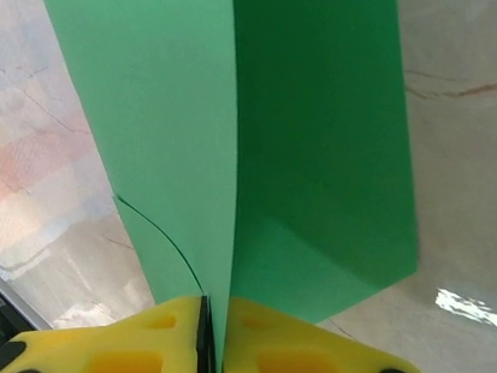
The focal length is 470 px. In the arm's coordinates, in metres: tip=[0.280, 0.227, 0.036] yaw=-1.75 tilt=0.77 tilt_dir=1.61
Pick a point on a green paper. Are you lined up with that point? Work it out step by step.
Green paper: pixel (250, 132)
Going straight down, the gripper lands at: (247, 283)
Error right in the image ≈ -0.005 m
Error up in the image ≈ 0.034 m
Image right, in the arm's axes = (cos(yaw), sin(yaw)) = (cos(-1.75), sin(-1.75)) = (-0.178, -0.984)
Image up, in the arm's axes = (-sin(yaw), cos(yaw)) = (0.984, -0.178)
Move = error right * image right + error up * image up = -0.005 * (-0.178, -0.984) + 0.034 * (0.984, -0.178) = (0.034, -0.001) m
Target = tip + move = (0.280, 0.227) + (0.034, -0.001) = (0.314, 0.226) m
Distance to move = sqrt(0.034^2 + (-0.001)^2) = 0.034 m
Lined up (within 0.02 m)? 0.034 >= 0.02, so no
